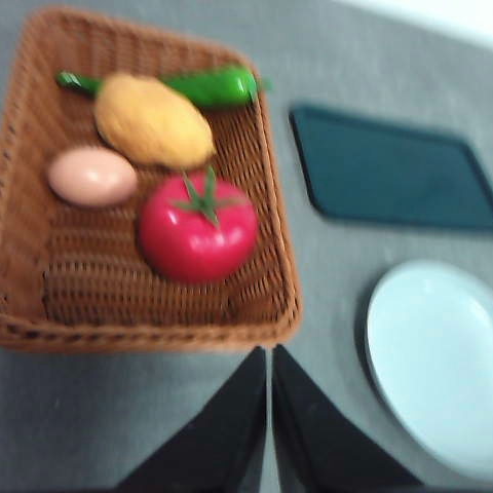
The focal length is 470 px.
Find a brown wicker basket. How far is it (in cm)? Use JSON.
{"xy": [62, 282], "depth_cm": 32.0}
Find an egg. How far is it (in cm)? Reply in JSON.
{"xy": [89, 177], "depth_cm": 32.8}
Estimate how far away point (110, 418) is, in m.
0.30
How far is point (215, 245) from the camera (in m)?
0.30
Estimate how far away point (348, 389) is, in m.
0.37
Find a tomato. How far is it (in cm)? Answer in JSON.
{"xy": [198, 221], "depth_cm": 30.4}
